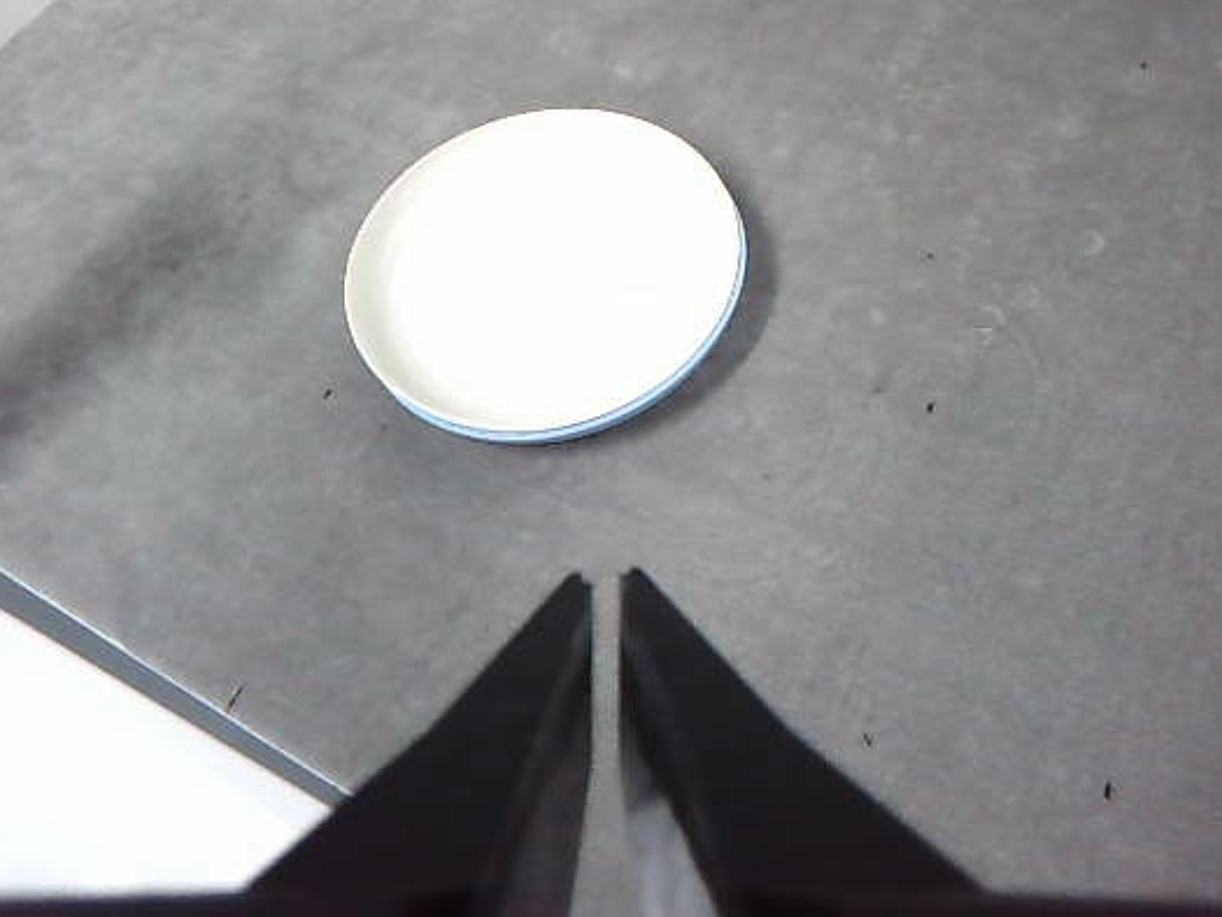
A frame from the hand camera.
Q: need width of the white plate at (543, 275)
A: 19.8 centimeters
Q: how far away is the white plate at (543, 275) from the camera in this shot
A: 54.3 centimeters
